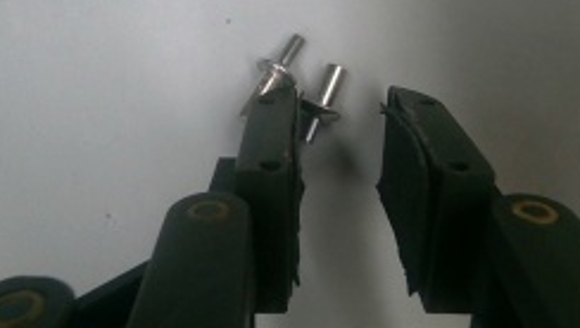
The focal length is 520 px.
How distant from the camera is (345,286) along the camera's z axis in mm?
117

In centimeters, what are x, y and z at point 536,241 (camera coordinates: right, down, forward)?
(2.9, 0.9, 6.0)

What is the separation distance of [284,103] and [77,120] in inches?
1.85

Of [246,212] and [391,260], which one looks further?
[391,260]

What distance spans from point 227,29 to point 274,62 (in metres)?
0.01

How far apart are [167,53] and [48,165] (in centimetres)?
3.5

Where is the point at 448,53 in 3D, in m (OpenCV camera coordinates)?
(0.033, -0.023, 0.107)

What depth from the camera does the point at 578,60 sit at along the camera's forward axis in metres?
0.11

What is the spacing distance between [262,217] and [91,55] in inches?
2.28

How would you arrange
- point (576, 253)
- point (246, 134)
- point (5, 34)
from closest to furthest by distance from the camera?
point (576, 253) → point (246, 134) → point (5, 34)

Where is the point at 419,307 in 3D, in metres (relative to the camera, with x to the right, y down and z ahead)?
(0.029, 0.032, 0.119)

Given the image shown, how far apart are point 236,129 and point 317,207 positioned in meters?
0.02

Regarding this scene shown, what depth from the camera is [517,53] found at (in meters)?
0.11

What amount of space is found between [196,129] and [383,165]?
4.0 cm

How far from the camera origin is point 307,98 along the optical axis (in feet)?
0.35

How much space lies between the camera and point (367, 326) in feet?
0.39

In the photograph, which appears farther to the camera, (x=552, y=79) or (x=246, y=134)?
(x=552, y=79)

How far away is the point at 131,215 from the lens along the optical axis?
0.11 meters

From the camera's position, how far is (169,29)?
0.10 metres

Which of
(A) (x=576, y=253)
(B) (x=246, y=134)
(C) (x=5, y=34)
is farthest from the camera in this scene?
(C) (x=5, y=34)

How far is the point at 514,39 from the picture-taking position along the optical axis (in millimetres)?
107

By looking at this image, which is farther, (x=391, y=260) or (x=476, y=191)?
(x=391, y=260)

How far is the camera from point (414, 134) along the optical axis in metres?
0.08
